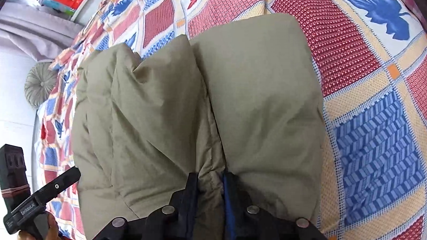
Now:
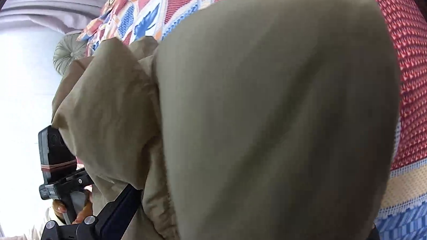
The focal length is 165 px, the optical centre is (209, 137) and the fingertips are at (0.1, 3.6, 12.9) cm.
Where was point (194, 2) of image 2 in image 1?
[171, 29]
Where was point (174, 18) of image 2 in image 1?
[153, 43]
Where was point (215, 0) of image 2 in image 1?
[188, 28]
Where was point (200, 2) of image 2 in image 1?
[175, 29]
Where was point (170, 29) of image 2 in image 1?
[150, 51]
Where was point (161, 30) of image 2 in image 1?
[140, 53]
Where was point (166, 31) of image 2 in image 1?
[146, 53]
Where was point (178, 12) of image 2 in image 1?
[155, 38]
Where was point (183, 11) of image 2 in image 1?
[161, 36]
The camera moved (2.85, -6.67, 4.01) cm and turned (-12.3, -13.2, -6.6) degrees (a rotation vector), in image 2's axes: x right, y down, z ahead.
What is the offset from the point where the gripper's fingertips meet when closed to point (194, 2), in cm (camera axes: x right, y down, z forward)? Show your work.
Match in image 1: (171, 29)
Lens distortion: too large to triangulate
Depth ≈ 17.3 cm
Right of the camera ≈ -2.1 cm
Down from the camera ≈ -19.0 cm
From the fingertips = (right, down, depth) - fingertips = (-2.1, -19.0, 17.3) - (0.1, 3.6, 12.9) = (-2.2, -22.6, 4.4) cm
Between the fingers? no
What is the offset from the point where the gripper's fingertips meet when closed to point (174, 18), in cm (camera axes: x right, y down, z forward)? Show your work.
Match in image 1: (153, 43)
Lens distortion: too large to triangulate
Depth ≈ 20.4 cm
Right of the camera ≈ -5.4 cm
Down from the camera ≈ -18.6 cm
From the fingertips = (right, down, depth) - fingertips = (-5.4, -18.6, 20.4) - (0.1, 3.6, 12.9) = (-5.5, -22.2, 7.5) cm
Between the fingers? no
